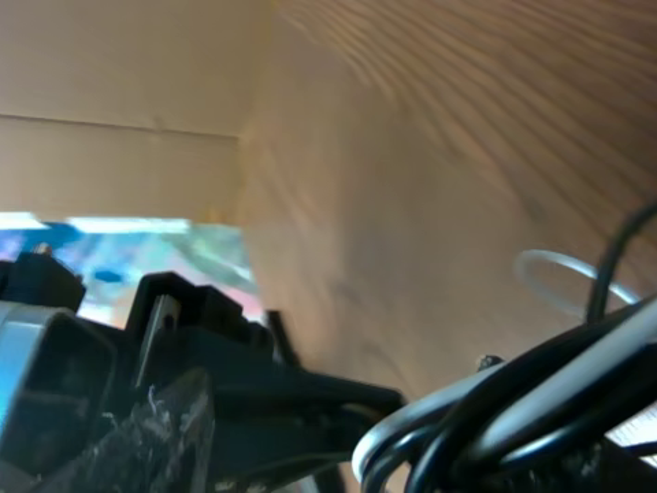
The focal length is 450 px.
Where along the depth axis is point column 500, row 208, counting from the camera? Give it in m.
~0.281 m

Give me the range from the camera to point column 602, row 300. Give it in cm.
~21.7 cm

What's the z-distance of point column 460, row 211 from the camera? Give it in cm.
~31.6 cm

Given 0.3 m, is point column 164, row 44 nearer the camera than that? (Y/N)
N

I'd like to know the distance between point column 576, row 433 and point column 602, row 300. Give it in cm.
~17.8 cm

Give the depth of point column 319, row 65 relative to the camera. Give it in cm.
~56.1 cm

